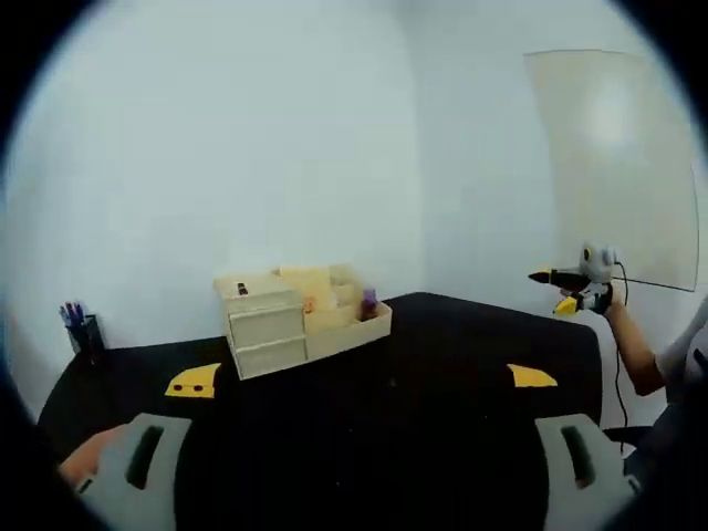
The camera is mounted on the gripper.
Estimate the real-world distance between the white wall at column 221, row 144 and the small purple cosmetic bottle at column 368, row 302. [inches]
20.0 inches.

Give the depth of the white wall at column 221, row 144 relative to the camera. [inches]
16.8 inches.

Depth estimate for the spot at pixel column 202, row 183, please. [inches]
16.4 inches.

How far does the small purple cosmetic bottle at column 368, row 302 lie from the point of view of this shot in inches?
20.3 inches.

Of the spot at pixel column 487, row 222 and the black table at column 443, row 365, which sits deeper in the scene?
The spot at pixel column 487, row 222.

